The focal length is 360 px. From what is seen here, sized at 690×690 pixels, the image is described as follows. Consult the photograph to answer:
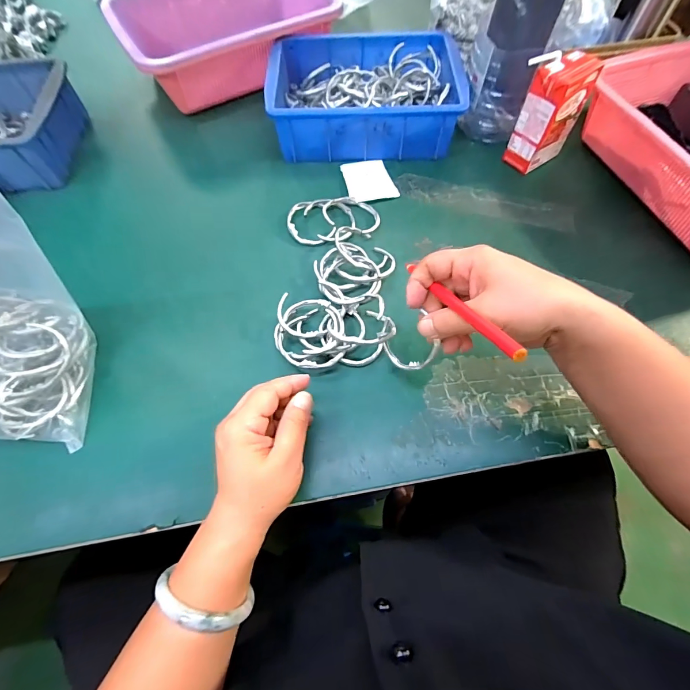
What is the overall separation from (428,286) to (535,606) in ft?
0.71

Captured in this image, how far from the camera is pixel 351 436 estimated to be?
1.061 ft

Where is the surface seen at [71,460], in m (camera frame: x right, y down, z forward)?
(-0.238, 0.100, 0.314)

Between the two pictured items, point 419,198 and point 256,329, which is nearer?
point 256,329

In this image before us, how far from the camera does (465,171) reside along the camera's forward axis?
1.547ft

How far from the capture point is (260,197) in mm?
460

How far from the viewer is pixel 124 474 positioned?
309 mm

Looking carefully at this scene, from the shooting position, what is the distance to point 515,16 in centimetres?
41.3

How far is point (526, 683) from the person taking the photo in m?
0.17

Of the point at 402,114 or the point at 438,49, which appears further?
the point at 438,49

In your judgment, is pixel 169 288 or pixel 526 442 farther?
pixel 169 288

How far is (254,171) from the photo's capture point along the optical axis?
48.4 cm

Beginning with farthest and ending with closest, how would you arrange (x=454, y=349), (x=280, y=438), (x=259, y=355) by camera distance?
(x=259, y=355)
(x=454, y=349)
(x=280, y=438)

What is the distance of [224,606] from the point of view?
241 mm

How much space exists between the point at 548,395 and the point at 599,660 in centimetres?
20.3

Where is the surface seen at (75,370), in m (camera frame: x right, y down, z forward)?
(-0.256, 0.024, 0.342)

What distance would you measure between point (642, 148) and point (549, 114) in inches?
4.43

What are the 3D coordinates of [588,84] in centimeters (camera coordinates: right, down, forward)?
(27.1, -29.0, 39.9)

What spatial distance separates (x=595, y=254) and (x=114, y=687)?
559 mm

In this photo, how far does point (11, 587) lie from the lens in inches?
32.93

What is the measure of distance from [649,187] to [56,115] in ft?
2.40

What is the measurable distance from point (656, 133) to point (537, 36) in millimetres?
177

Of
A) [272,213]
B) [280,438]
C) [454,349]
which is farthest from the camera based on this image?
[272,213]
